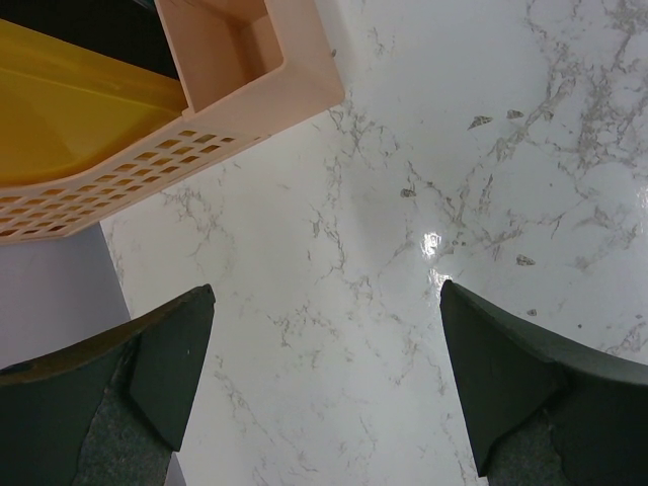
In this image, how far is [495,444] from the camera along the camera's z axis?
0.101 m

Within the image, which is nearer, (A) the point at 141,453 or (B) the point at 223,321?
(A) the point at 141,453

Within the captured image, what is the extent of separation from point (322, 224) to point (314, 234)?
0.034 feet

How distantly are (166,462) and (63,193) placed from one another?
244mm

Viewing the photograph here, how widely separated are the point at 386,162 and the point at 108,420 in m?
0.229

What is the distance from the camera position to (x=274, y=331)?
1.065 ft

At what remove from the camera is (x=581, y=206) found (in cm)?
23.3

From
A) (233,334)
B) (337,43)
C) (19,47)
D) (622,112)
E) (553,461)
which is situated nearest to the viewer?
(553,461)

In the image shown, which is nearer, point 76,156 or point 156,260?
point 76,156

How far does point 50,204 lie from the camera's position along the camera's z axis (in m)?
0.290

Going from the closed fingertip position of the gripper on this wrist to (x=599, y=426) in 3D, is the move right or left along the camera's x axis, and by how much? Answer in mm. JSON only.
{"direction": "right", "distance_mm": 44}

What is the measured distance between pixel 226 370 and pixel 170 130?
0.214 m

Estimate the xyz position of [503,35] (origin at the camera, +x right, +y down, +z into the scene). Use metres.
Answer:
(0.104, -0.125, 0.236)

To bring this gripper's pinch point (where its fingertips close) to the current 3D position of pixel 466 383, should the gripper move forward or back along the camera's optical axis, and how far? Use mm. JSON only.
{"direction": "back", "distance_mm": 28}

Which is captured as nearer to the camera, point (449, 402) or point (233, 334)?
point (449, 402)

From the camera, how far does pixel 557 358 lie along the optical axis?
0.078 metres

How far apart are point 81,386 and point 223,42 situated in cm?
25.7

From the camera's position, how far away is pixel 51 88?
170 millimetres

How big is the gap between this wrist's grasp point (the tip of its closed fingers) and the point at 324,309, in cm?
15.9

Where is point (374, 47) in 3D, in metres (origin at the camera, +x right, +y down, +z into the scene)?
(0.030, -0.132, 0.264)

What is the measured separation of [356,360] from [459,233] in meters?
0.122

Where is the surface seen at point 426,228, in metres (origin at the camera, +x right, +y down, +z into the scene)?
(0.066, -0.011, 0.268)

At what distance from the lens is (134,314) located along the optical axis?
15.05 inches

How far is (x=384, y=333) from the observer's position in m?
0.290

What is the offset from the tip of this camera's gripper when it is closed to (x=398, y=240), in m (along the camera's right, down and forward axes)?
(0.050, -0.021, 0.128)

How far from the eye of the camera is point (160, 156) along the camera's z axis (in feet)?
0.885

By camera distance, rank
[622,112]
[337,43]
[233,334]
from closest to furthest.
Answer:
[622,112], [337,43], [233,334]
